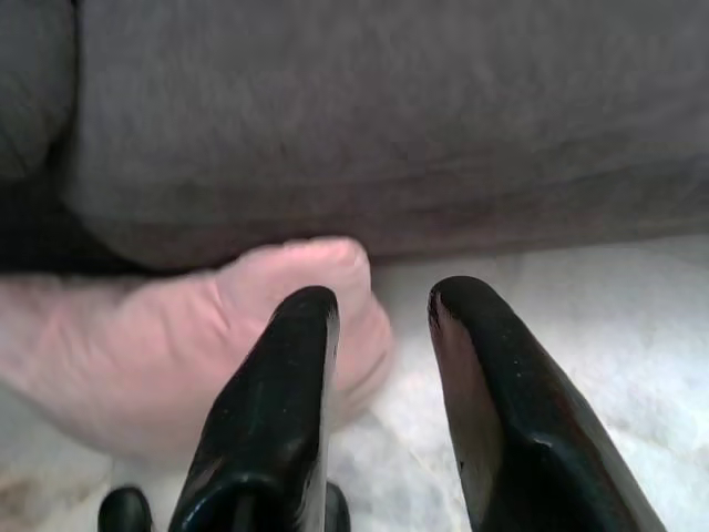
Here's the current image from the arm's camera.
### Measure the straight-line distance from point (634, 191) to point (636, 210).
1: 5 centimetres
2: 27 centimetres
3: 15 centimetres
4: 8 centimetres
1

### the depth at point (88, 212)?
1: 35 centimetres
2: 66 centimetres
1

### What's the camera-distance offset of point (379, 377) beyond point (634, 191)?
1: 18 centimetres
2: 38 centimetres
1

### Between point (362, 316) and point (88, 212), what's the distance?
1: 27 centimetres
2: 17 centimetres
1

